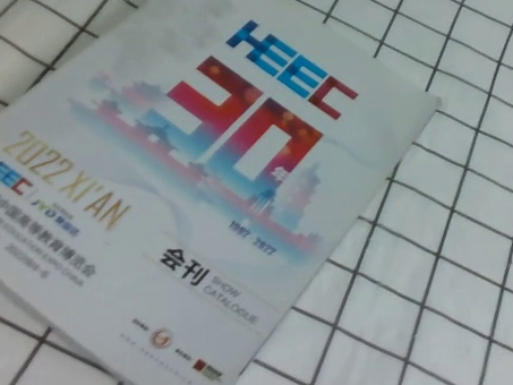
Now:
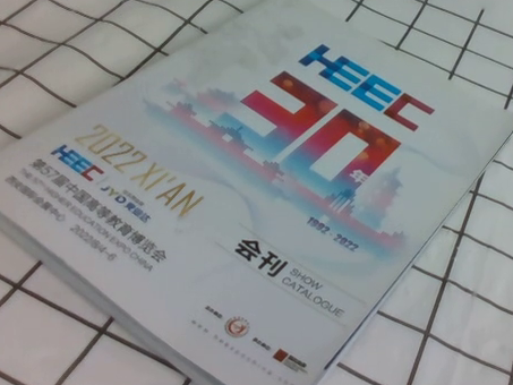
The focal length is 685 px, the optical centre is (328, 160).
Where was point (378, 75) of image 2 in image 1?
[305, 55]
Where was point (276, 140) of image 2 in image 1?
[202, 138]
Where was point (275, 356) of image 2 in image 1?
[195, 366]
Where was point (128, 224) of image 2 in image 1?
[59, 239]
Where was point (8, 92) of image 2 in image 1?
out of view
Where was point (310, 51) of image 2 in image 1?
[238, 29]
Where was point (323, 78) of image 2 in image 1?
[250, 62]
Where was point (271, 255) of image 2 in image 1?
[194, 263]
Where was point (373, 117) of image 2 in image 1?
[297, 105]
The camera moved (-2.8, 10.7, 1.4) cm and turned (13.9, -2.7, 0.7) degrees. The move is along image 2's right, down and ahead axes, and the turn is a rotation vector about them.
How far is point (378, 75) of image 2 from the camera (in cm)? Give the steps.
Match in image 1: (305, 55)
Lens distortion: small
With the camera's turn undone = (305, 55) rotated by (-13.9, 2.7, -0.7) degrees = (337, 222)
Disparity in y = 222 − 75 = 147 px
Pixels from centre = 222 − 160 = 62 px
Depth = (focal length × move down − pixels from centre × move ahead) ÷ disparity = (685 × 10.7 − 62 × 1.4) ÷ 147 = (7329.5 − 86.8) ÷ 147 = 7242.7 ÷ 147 = 49.3 cm
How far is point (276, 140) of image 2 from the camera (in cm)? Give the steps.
Match in image 1: (202, 138)
Lens distortion: small
With the camera's turn undone = (202, 138) rotated by (-13.9, 2.7, -0.7) degrees = (234, 307)
Disparity in y = 307 − 140 = 167 px
Pixels from centre = 307 − 160 = 147 px
Depth = (focal length × move down − pixels from centre × move ahead) ÷ disparity = (685 × 10.7 − 147 × 1.4) ÷ 167 = (7329.5 − 205.8) ÷ 167 = 7123.7 ÷ 167 = 42.7 cm
